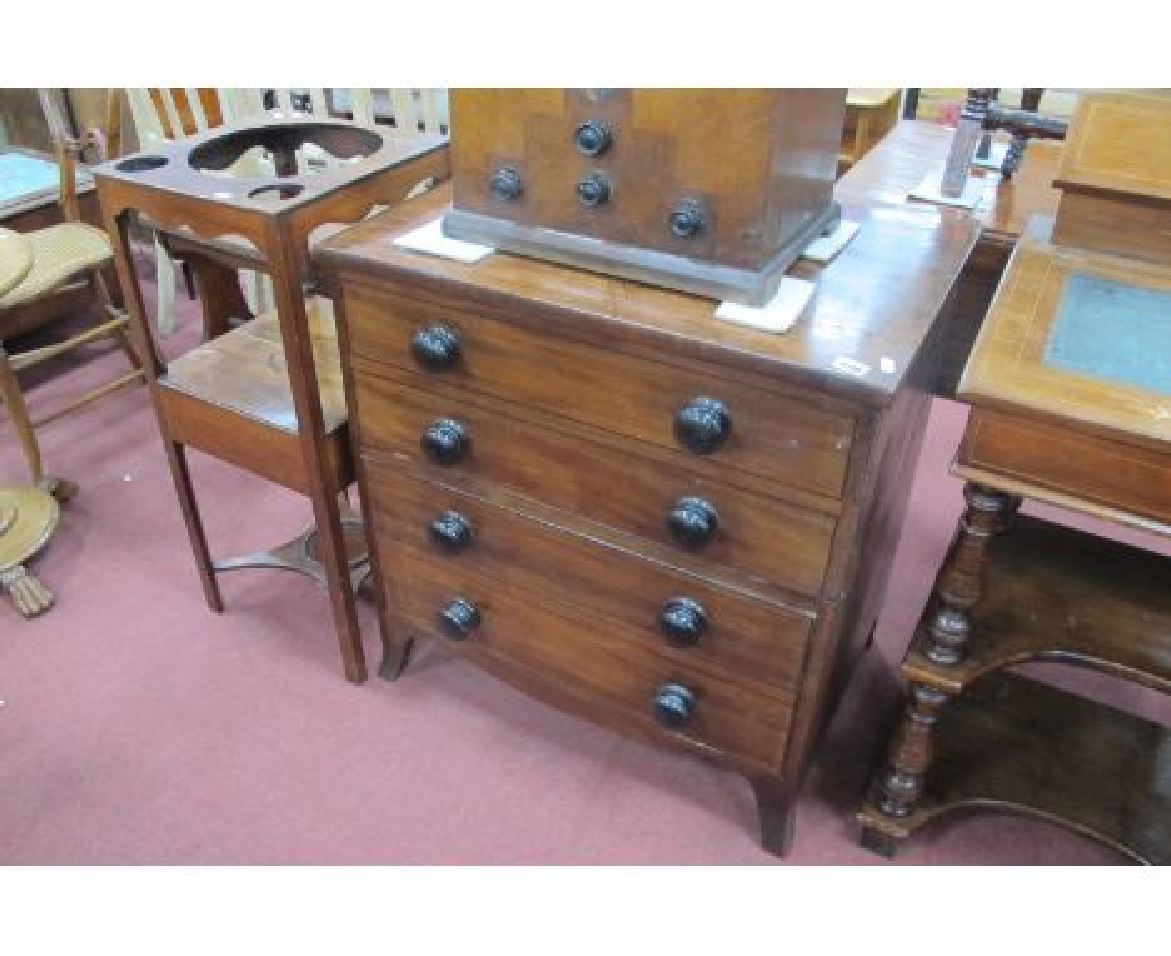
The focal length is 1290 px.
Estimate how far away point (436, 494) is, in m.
1.883
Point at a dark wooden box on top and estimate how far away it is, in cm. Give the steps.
Position in the image: (649, 181)
Edge pixels: (454, 171), (829, 191)
Size in pixels = sqrt((829 - 454)^2 + (191 - 171)^2) = 376 px
Physical size: about 45.3 cm
Depth = focal length * physical size / size in pixels = 1290 * 45.3 / 376 = 155.4 cm
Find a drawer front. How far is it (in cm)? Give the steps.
Position in the image: (606, 391)
Edge pixels: (346, 316), (846, 456)
Size in pixels = sqrt((846 - 346)^2 + (456 - 316)^2) = 519 px
Physical size: about 64.3 cm
Depth = focal length * physical size / size in pixels = 1290 * 64.3 / 519 = 159.8 cm
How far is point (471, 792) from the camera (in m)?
2.050
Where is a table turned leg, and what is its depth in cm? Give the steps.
Position in the image: (944, 656)
Edge pixels: (876, 852), (992, 489)
Size in pixels = sqrt((992 - 876)^2 + (852 - 489)^2) = 381 px
Physical size: about 50.2 cm
Depth = focal length * physical size / size in pixels = 1290 * 50.2 / 381 = 170.0 cm
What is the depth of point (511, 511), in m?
1.813
